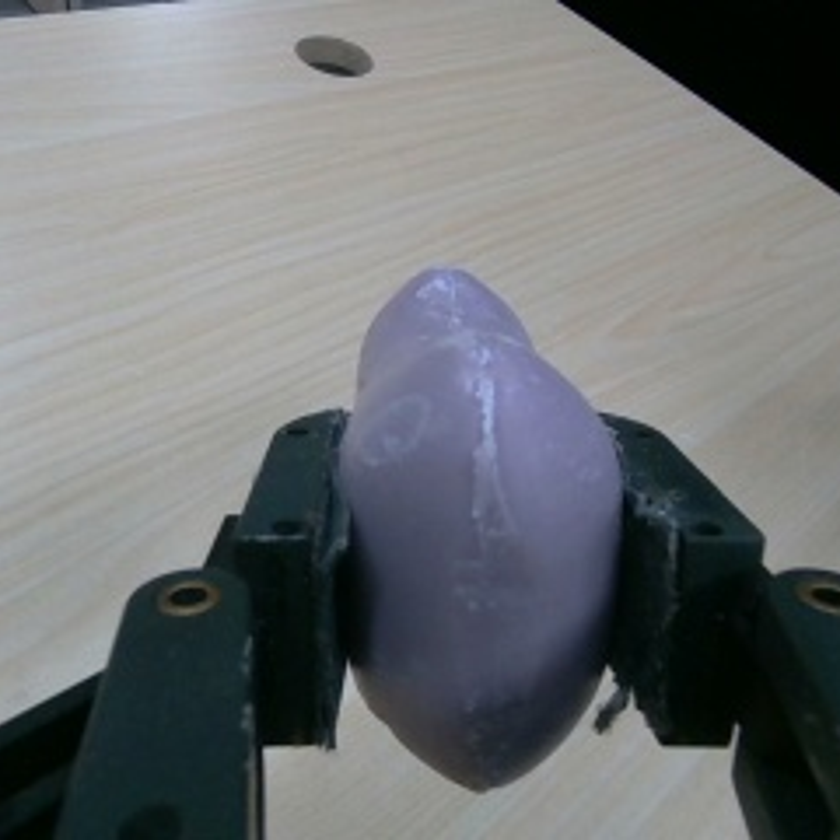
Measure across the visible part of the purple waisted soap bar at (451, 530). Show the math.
True size: about 2.9 cm
Edges: (355, 530), (617, 530)
Apparent size = 617 - 355 = 262 px
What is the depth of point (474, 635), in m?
0.075
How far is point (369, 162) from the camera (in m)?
0.412
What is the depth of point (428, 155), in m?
0.431
